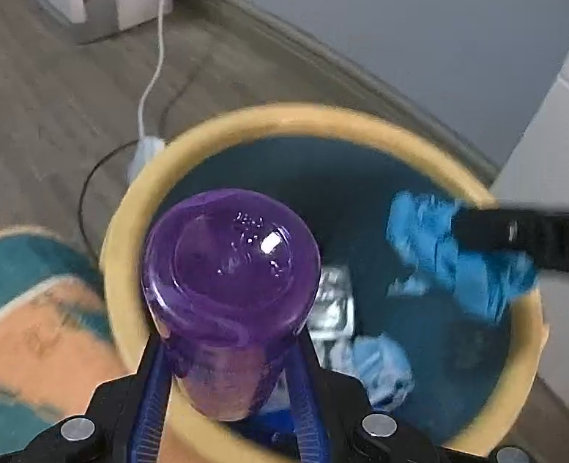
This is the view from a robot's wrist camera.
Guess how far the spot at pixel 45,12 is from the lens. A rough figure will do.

Maybe 0.87 metres.

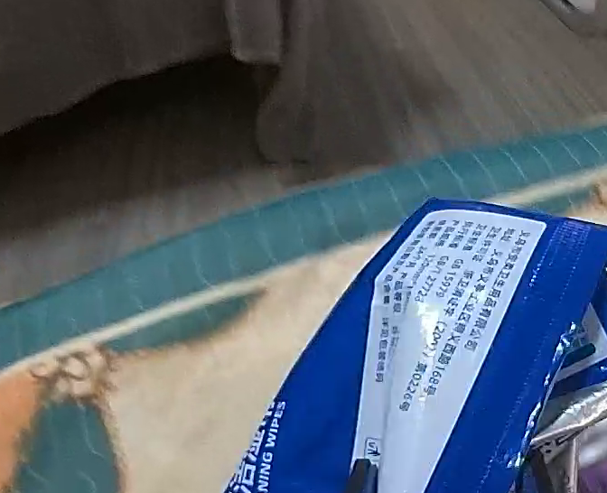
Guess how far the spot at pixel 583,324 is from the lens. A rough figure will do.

Maybe 0.11 metres.

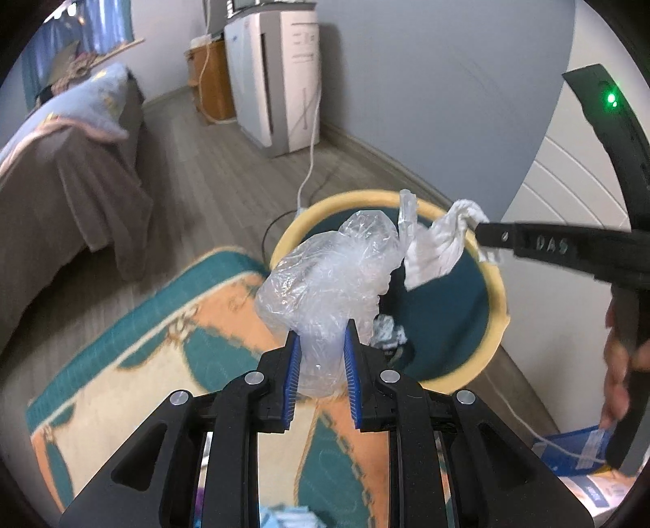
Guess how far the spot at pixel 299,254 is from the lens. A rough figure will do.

Maybe 0.14 metres.

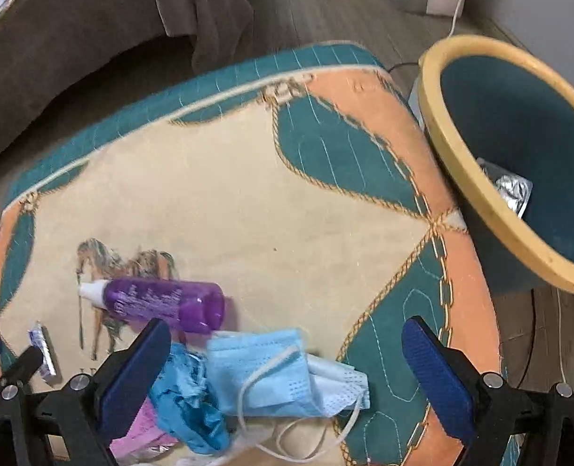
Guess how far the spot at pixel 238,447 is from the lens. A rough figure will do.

Maybe 0.13 metres.

